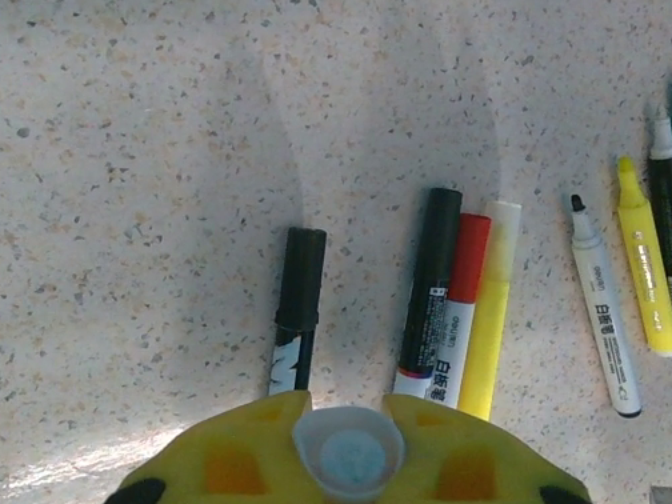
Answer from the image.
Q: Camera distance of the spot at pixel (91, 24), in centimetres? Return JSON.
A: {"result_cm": 16.4}
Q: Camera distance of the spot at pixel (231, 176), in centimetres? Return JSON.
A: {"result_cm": 19.1}
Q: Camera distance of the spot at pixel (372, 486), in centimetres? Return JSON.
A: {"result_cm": 6.3}
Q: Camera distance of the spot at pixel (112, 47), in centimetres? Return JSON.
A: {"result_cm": 16.7}
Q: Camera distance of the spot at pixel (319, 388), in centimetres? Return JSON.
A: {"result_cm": 22.5}
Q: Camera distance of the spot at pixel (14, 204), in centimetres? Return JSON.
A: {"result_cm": 16.7}
